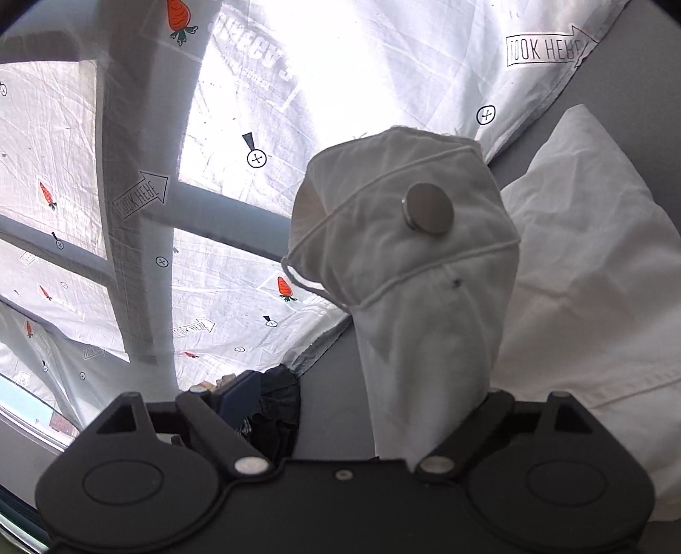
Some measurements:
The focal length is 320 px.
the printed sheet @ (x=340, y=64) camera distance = 27.6 cm.
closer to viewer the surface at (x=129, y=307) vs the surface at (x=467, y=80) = The surface at (x=467, y=80).
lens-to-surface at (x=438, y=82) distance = 28.8 cm.
